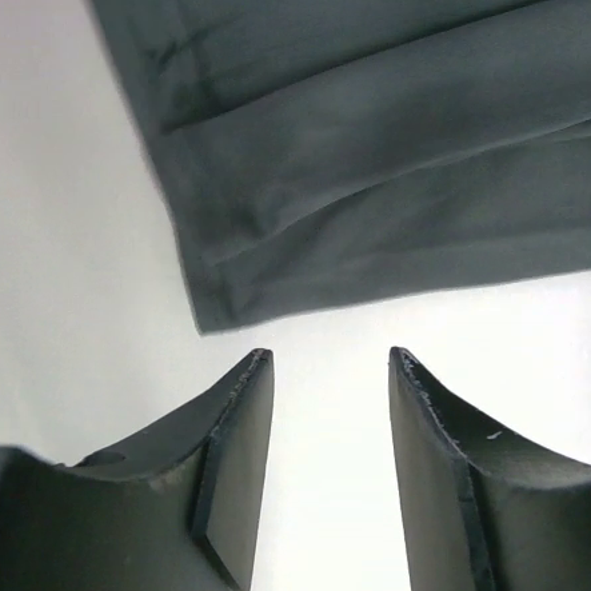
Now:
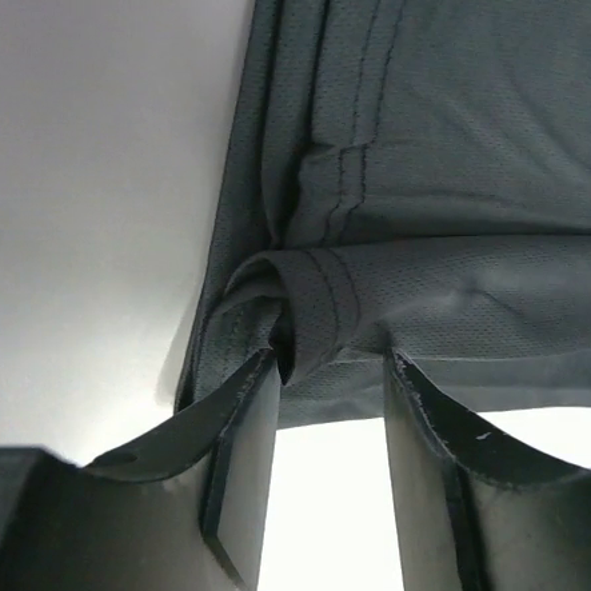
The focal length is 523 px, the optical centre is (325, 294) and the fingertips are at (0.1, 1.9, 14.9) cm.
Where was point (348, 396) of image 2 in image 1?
[334, 274]
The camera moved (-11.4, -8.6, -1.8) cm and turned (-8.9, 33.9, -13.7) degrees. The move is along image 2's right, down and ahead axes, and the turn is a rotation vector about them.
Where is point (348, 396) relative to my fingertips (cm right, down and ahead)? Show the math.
In image 1: (334, 274)
Lens distortion: small
Corrected for the turn = (334, 274) rotated by (8.9, -33.9, 13.7) degrees = (3, 138)
Parallax in x = 3 - 348 = -345 px
Pixels from centre = 3 - 325 = -322 px
Depth = (focal length * move right - pixels from centre * move ahead) / parallax = (523 * (-11.4) - (-322) * (-1.8)) / (-345) = (-5962.2 - 579.6) / (-345) = -6541.8 / (-345) = 19.0 cm
Right of the camera = (x - centre x) * depth / focal length = (348 - 325) * 19.0 / 523 = 0.8 cm
Down from the camera = (y - centre y) * depth / focal length = (396 - 294) * 19.0 / 523 = 3.7 cm
From the fingertips = (right, down, depth) - fingertips = (0.8, 3.7, 19.0) - (0.1, 1.9, 14.9) = (0.7, 1.8, 4.1) cm
If I closed now, would that point be between the fingertips? no
